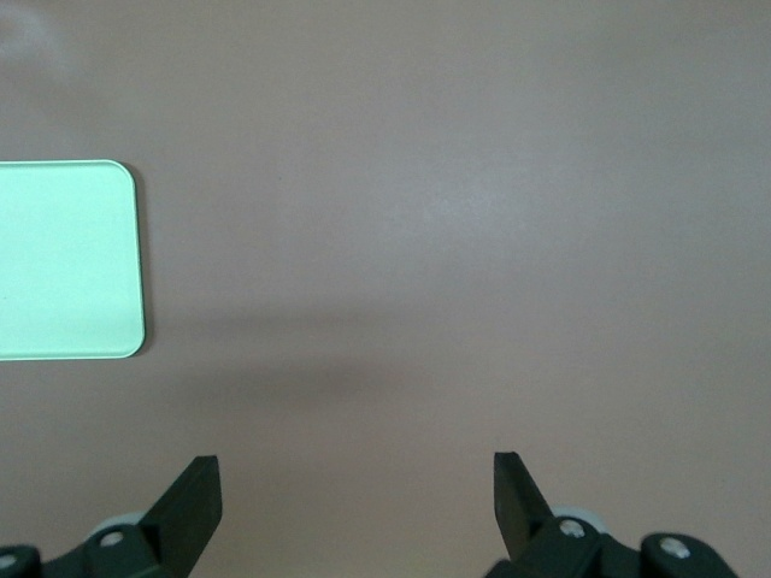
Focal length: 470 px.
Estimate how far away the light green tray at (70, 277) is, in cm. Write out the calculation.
Actual span: about 26.6 cm
Opposite edges: (68, 162), (72, 358)
Apparent span = sqrt((72 - 68)^2 + (358 - 162)^2) = 196 px
Depth = focal length * actual span / apparent span = 470 * 26.6 / 196 = 63.8 cm
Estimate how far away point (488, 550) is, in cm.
66.9
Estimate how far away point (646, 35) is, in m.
0.597
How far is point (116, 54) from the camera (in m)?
0.603
